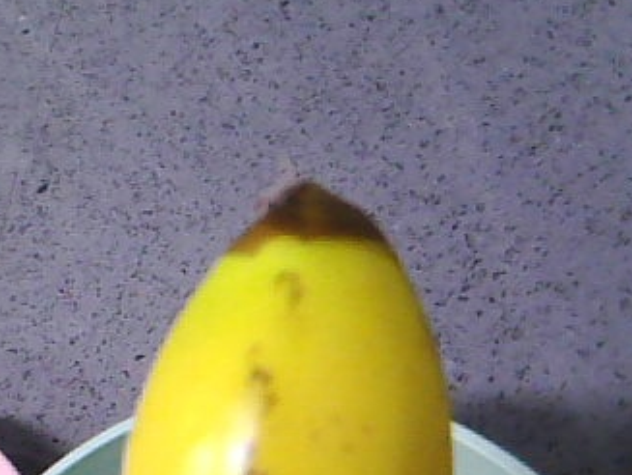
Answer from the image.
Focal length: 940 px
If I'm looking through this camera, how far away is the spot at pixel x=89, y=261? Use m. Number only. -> 0.411
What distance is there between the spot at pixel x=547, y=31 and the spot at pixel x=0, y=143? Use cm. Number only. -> 26.8
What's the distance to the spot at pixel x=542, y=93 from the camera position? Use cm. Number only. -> 36.5
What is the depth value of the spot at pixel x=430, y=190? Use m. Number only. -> 0.362
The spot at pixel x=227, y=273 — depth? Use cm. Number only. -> 9.0
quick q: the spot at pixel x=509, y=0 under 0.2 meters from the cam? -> No.
